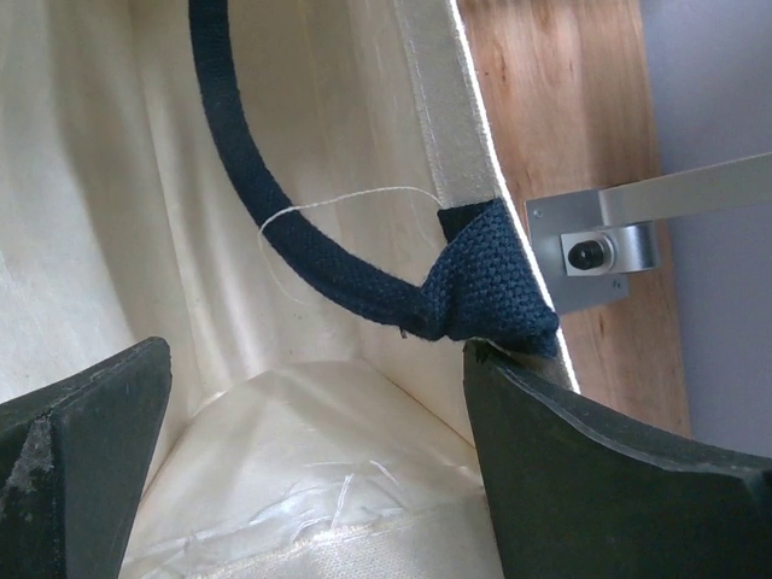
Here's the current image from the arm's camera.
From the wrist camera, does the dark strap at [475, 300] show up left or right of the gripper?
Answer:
My answer: right.
